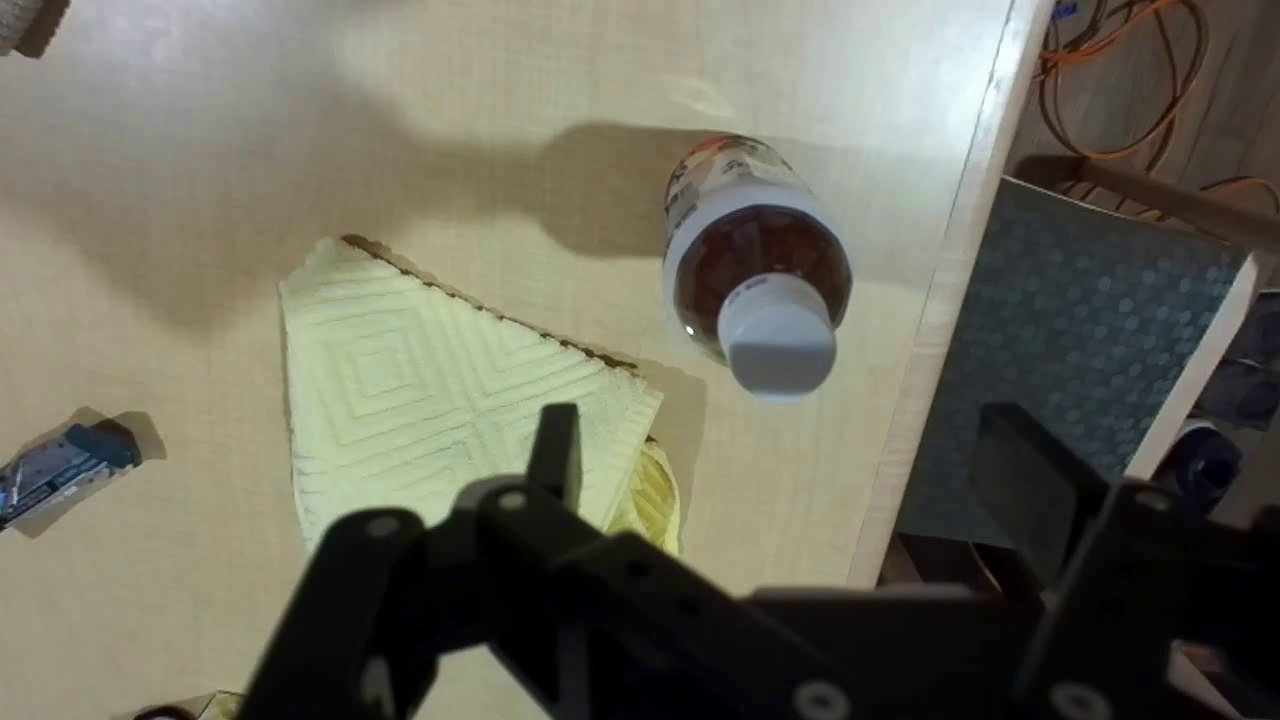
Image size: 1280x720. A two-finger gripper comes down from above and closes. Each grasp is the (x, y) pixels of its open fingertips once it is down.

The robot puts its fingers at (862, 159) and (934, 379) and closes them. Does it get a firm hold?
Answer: No

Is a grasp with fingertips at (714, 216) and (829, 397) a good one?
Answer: Yes

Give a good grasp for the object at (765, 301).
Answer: [[669, 330], [852, 245]]

